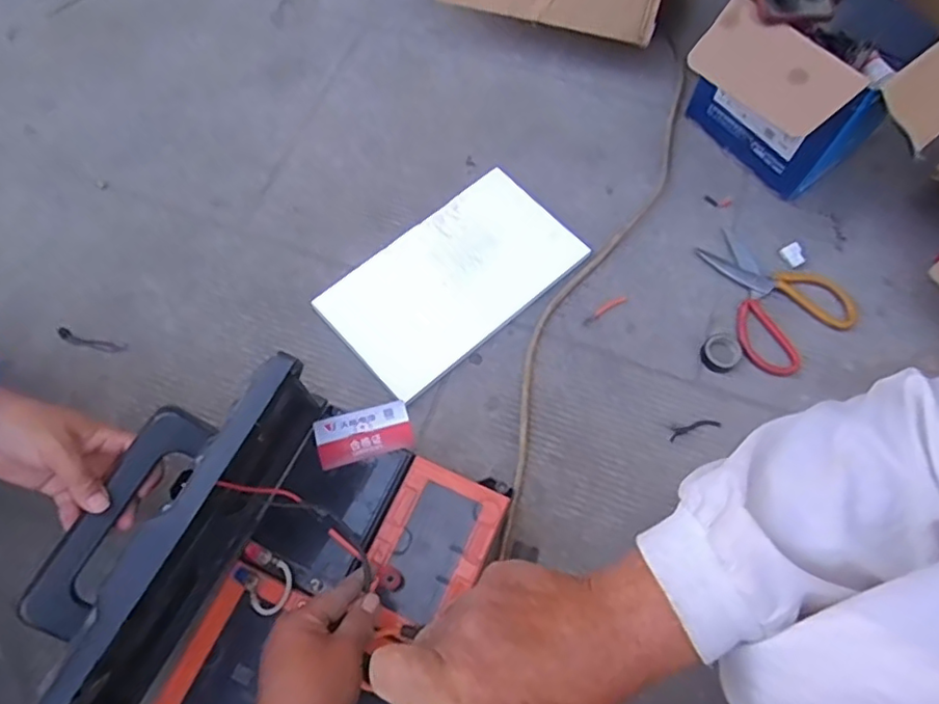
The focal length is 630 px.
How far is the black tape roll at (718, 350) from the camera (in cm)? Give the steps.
Opposite edges: (699, 352), (742, 352)
Actual size ≈ 5.2 cm
Size in the image = 742 − 699 = 43 px
Distance from the camera = focal length × actual size ÷ size in the image = 630 × 5.2 ÷ 43 = 76.2 cm
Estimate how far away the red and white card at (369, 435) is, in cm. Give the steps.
Opposite edges: (316, 446), (409, 421)
Actual size ≈ 9.6 cm
Size in the image = √((409 − 316)² + (446 − 421)²) = 96 px
Distance from the camera = focal length × actual size ÷ size in the image = 630 × 9.6 ÷ 96 = 63.0 cm
